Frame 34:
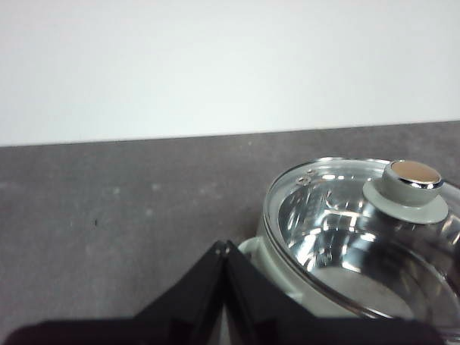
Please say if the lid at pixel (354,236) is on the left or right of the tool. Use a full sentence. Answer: To bring the tool in line with the lid at pixel (354,236), nudge it right.
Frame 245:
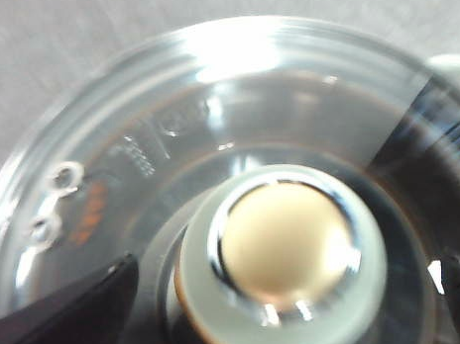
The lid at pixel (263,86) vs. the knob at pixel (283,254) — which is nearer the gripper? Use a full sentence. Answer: In the comparison of the lid at pixel (263,86) and the knob at pixel (283,254), the gripper's nearest is the knob.
